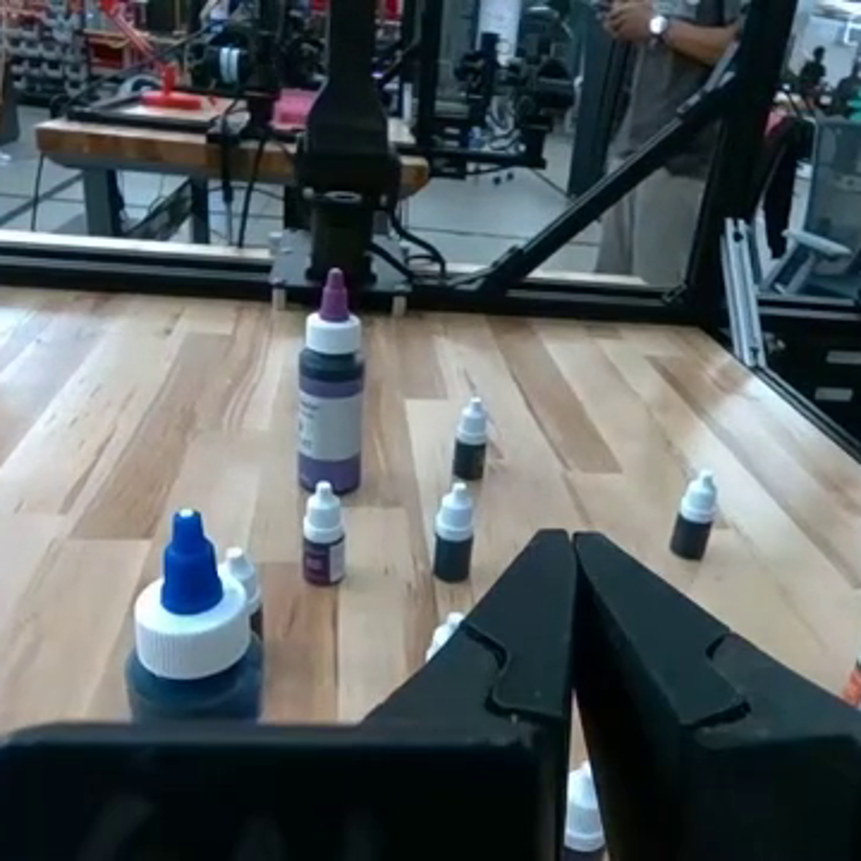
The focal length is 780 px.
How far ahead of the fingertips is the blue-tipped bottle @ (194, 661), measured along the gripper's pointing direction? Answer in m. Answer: 0.064
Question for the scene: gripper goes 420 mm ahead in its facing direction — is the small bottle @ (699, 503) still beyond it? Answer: No.
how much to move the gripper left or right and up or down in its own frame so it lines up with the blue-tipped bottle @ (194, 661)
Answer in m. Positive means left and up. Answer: (+0.088, -0.061)
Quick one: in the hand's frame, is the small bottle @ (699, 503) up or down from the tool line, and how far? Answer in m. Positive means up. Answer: -0.114
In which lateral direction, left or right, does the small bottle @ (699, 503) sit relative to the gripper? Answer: right
